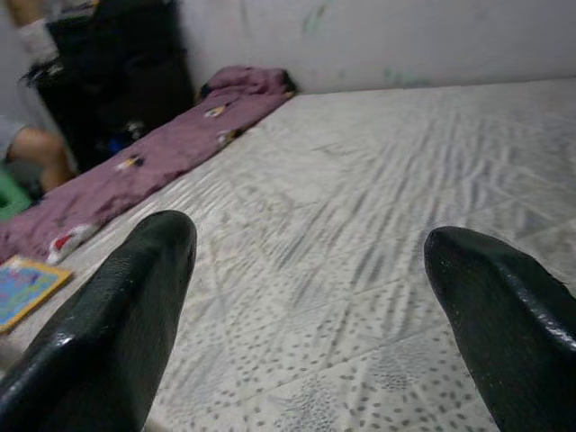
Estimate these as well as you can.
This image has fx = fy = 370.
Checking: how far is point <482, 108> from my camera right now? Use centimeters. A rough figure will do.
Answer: Roughly 106 centimeters.
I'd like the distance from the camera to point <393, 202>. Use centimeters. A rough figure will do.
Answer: About 75 centimeters.
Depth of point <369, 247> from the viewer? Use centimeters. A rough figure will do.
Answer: Roughly 64 centimeters from the viewpoint.
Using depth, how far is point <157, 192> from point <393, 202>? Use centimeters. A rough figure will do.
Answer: I get 65 centimeters.
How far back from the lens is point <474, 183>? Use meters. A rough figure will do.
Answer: Maybe 0.75 meters.
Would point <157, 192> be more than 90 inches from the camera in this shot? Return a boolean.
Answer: False
